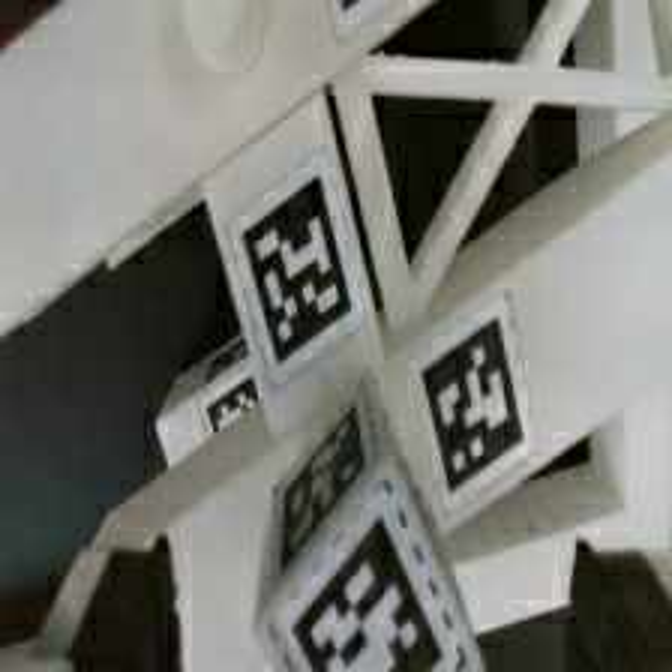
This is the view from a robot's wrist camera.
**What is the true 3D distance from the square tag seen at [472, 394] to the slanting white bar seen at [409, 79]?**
Straight line: 5 centimetres.

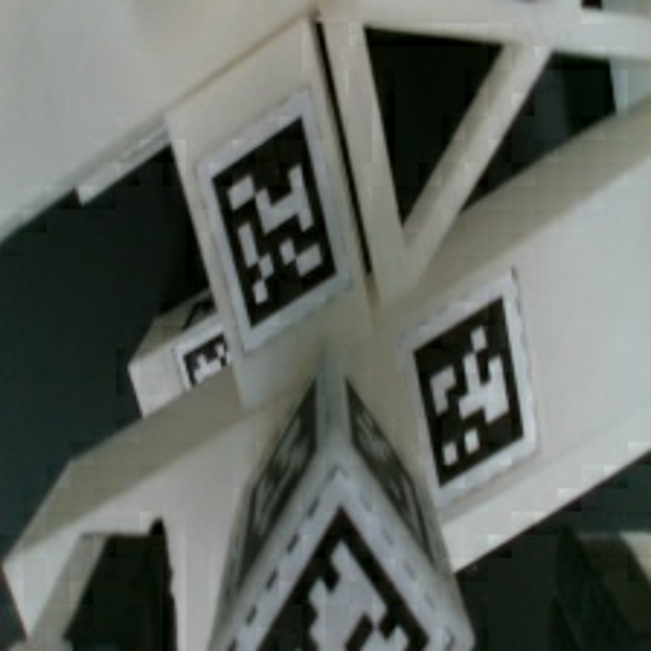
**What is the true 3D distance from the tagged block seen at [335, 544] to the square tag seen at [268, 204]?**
Straight line: 4 centimetres.

